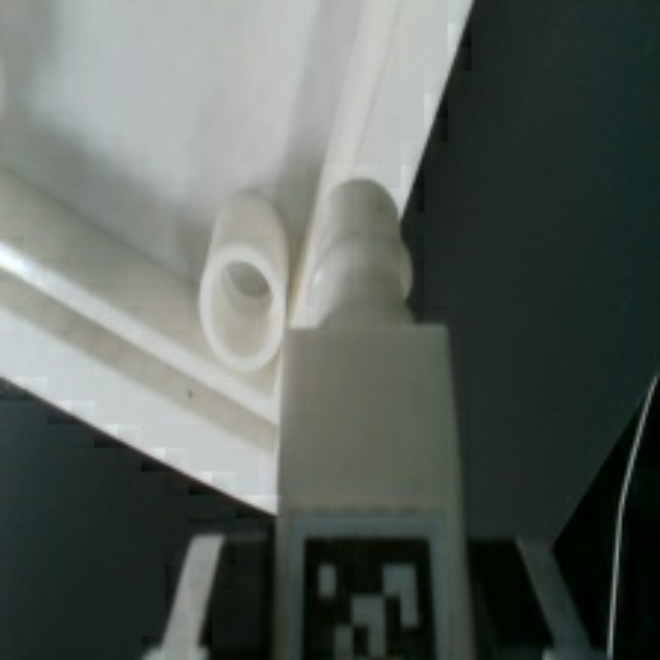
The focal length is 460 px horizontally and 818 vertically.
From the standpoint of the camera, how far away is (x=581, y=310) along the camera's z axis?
21.6 centimetres

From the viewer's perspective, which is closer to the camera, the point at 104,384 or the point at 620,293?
the point at 104,384

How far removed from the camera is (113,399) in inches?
7.58

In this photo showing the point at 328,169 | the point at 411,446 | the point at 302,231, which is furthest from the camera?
the point at 302,231

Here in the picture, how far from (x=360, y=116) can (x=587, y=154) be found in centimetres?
10.1

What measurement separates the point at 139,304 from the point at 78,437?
3.12 inches

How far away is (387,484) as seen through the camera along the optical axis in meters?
0.072

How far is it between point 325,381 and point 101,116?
0.147m

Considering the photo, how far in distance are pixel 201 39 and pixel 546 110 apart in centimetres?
13.5

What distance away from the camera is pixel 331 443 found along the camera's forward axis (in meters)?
0.074

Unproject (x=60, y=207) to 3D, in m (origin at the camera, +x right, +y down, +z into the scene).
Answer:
(-0.113, -0.027, 0.193)

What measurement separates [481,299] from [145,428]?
151 millimetres

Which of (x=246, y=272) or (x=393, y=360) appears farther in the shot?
(x=246, y=272)

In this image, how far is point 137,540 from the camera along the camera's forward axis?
0.258 m

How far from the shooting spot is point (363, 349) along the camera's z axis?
0.257 ft

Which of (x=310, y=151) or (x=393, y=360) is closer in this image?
(x=393, y=360)

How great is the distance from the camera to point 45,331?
0.598 ft

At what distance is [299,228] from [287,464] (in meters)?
0.130

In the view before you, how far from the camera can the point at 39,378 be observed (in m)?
0.188

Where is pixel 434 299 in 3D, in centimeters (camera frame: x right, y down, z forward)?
(4.6, -0.7, 21.2)

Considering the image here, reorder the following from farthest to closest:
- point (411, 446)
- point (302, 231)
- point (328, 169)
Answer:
point (302, 231), point (328, 169), point (411, 446)

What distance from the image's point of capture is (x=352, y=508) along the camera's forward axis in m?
0.071

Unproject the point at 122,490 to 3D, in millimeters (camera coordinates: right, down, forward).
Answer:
(-112, 49, 247)
